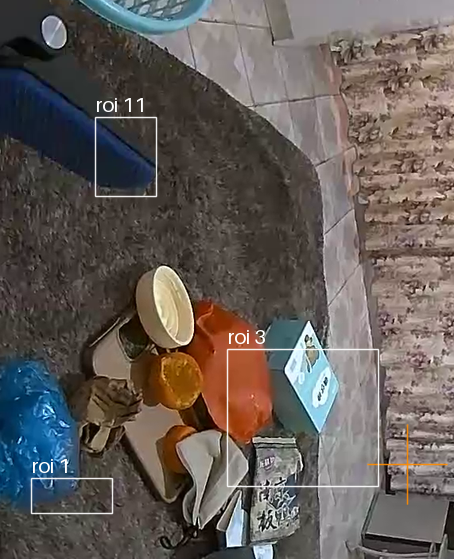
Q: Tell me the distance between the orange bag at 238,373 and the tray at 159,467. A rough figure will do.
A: 0.10 m
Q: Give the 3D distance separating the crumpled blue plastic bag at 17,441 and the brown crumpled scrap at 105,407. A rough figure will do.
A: 0.07 m
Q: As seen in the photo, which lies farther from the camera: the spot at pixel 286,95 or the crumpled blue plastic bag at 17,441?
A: the spot at pixel 286,95
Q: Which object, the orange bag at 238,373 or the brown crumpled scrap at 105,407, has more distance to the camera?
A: the orange bag
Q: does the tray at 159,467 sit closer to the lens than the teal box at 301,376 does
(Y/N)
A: Y
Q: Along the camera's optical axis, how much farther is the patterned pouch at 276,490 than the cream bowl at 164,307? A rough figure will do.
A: 0.14 m
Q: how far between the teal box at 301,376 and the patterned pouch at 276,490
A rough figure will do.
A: 0.13 m
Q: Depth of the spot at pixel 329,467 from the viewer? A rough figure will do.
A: 2.11 m
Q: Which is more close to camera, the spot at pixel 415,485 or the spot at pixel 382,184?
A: the spot at pixel 382,184
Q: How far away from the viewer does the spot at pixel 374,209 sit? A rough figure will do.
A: 2.44 m
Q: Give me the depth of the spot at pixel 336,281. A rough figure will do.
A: 2.23 m
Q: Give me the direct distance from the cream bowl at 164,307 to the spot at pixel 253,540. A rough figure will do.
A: 0.28 m
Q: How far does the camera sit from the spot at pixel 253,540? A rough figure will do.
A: 0.46 m
